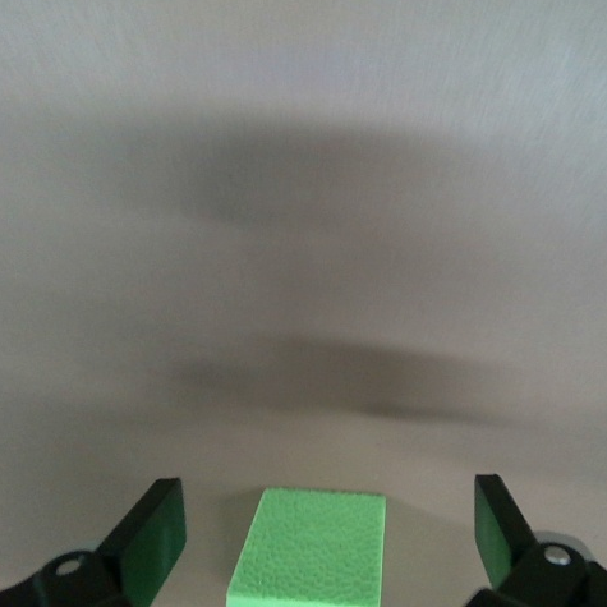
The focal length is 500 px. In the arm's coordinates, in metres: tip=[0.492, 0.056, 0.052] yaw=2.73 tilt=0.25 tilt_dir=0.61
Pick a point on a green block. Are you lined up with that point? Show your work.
Green block: at (313, 548)
Going straight down, the gripper lands at: (355, 395)
Error right in the image: about -0.013 m
Error up in the image: about -0.052 m
Image right, in the arm's axes = (cos(yaw), sin(yaw)) = (cos(2.73), sin(2.73)) = (-0.916, 0.400)
Image up, in the arm's axes = (-sin(yaw), cos(yaw)) = (-0.400, -0.916)
Move = error right * image right + error up * image up = -0.013 * (-0.916, 0.400) + (-0.052) * (-0.400, -0.916) = (0.033, 0.042) m
Goal = tip + move = (0.492, 0.056) + (0.033, 0.042) = (0.525, 0.098) m
Length of the move = sqrt(0.033^2 + 0.042^2) = 0.053 m
Lined up (within 0.02 m)? 0.053 >= 0.02, so no
